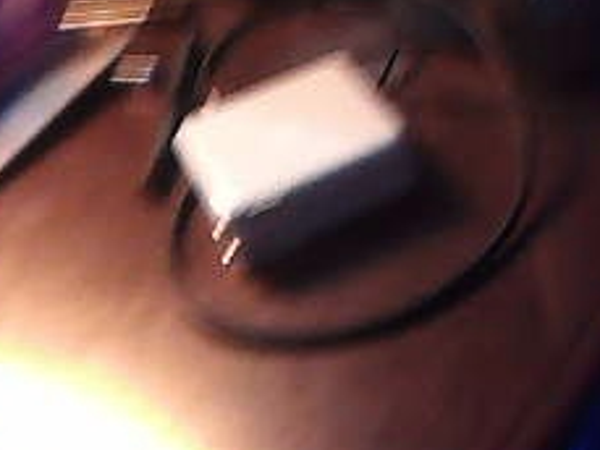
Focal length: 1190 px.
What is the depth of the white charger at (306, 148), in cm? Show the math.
True span ≈ 8.4 cm
Opposite edges: (200, 200), (393, 107)
Span in the image = √((393 - 200)² + (200 - 107)²) = 214 px
Distance = focal length · true span / span in the image = 1190 · 8.4 / 214 = 46.7 cm
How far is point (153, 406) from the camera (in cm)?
40.3
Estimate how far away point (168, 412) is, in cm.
39.9
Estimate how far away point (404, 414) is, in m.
0.38
